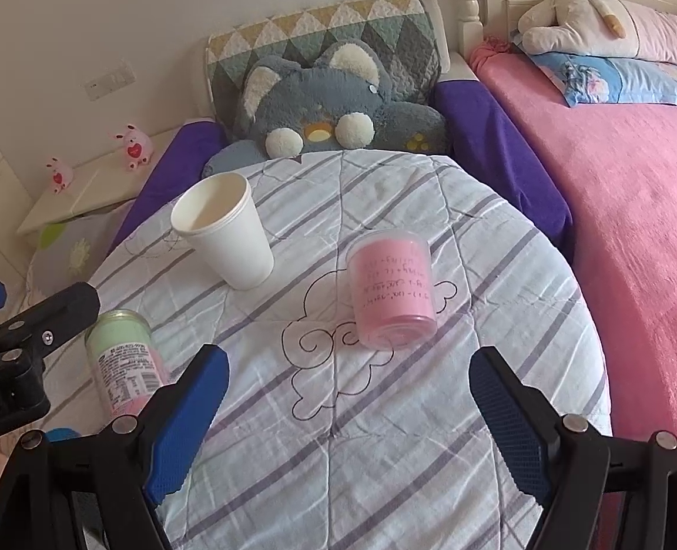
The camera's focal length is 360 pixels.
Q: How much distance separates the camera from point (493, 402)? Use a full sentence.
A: The range from the camera to point (493, 402) is 9.5 cm.
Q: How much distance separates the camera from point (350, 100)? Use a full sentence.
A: The range from the camera to point (350, 100) is 81.2 cm.
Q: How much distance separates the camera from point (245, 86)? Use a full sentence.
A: The range from the camera to point (245, 86) is 87.8 cm.
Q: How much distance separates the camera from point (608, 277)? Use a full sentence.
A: The range from the camera to point (608, 277) is 44.4 cm.
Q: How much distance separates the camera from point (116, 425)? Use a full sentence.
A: The range from the camera to point (116, 425) is 7.2 cm.
